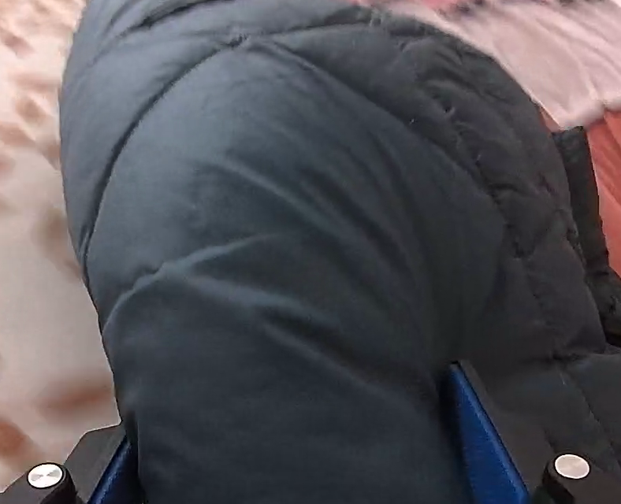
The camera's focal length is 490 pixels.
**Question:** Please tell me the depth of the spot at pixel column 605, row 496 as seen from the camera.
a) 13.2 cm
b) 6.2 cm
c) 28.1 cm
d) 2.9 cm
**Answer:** b) 6.2 cm

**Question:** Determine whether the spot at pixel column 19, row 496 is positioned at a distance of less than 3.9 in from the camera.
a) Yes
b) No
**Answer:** a) Yes

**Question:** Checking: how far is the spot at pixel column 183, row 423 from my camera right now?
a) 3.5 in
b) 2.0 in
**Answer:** a) 3.5 in

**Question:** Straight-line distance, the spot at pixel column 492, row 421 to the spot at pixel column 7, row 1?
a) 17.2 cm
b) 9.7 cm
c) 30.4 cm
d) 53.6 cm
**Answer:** d) 53.6 cm

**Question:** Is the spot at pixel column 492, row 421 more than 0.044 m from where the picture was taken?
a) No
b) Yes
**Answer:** b) Yes

